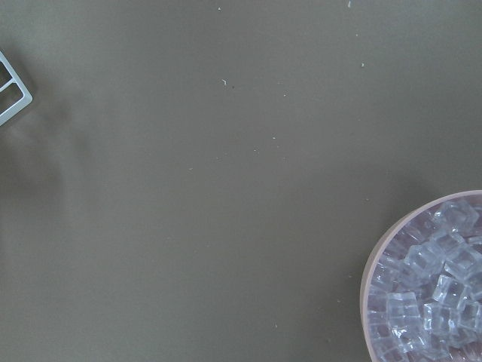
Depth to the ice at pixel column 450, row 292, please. approximately 30.5cm
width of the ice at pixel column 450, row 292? approximately 2.8cm
